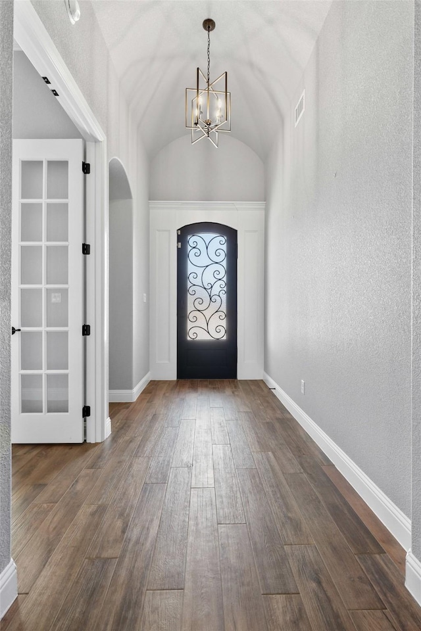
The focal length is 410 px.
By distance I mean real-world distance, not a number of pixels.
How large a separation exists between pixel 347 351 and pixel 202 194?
396 cm

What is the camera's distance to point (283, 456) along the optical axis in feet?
9.35

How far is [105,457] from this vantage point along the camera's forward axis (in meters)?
2.85

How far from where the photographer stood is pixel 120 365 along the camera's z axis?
4445 mm

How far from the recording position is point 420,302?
1.47 metres

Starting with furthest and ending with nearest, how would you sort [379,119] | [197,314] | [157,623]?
[197,314]
[379,119]
[157,623]

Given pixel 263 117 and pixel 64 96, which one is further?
pixel 263 117

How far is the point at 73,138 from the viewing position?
3.07m

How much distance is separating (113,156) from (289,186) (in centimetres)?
177

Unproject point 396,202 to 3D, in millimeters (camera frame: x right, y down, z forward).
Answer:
(831, -505, 1845)

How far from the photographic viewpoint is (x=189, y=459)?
281cm

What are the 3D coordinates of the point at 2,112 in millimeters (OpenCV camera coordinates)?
(-727, -713, 1444)

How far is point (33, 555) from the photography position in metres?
1.72

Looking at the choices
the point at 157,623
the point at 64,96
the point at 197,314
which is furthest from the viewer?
the point at 197,314

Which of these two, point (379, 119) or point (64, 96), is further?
point (64, 96)

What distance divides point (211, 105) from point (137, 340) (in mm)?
2894

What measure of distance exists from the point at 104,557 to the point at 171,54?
4.00 meters

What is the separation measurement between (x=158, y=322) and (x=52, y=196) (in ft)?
9.54

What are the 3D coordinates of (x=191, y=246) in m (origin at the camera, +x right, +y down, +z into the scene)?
(-0.27, -0.97, 5.80)

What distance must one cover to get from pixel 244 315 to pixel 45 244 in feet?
10.8

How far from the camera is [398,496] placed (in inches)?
72.2

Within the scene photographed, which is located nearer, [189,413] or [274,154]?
[189,413]

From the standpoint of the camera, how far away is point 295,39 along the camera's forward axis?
3301 millimetres
